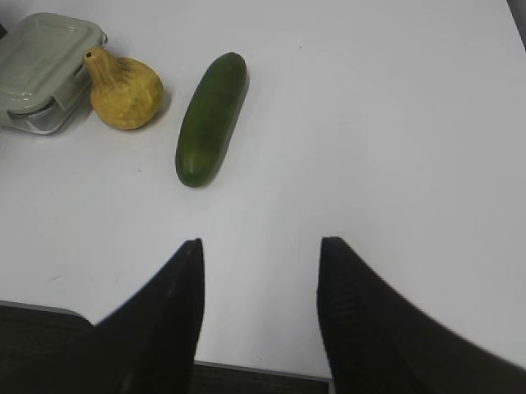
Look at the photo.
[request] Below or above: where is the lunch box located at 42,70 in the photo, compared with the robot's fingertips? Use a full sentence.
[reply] In the photo, the lunch box located at 42,70 is above the robot's fingertips.
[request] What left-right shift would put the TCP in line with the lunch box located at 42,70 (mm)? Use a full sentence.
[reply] Relative to the jaws, the side-to-side position of the lunch box located at 42,70 is 206 mm to the left.
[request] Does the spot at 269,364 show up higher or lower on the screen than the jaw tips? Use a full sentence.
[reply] In the image, the spot at 269,364 appears lower than the jaw tips.
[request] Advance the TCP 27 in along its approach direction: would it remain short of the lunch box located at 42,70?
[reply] nope
